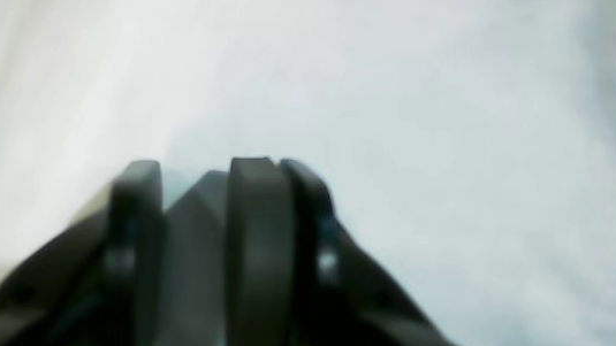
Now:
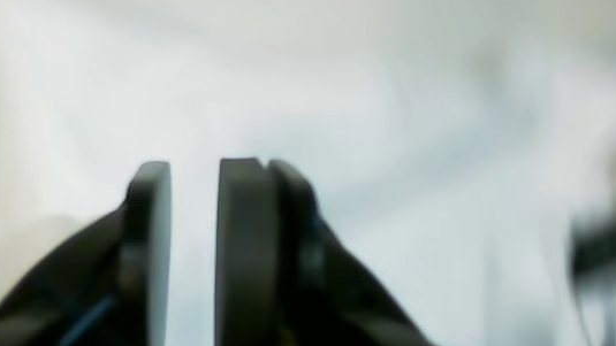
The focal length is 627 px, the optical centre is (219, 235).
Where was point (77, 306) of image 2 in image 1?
on the gripper
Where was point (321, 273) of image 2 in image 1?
on the gripper
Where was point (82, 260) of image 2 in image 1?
on the gripper
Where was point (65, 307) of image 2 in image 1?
on the gripper
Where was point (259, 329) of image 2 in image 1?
on the gripper
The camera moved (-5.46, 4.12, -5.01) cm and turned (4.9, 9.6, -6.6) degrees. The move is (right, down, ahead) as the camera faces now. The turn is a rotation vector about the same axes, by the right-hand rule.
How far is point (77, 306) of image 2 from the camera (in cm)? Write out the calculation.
Same point in image 1: it moves with the camera, so can't triangulate
Depth: about 8.5 cm
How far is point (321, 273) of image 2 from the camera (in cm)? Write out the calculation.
Same point in image 1: it moves with the camera, so can't triangulate
Depth: about 9.1 cm
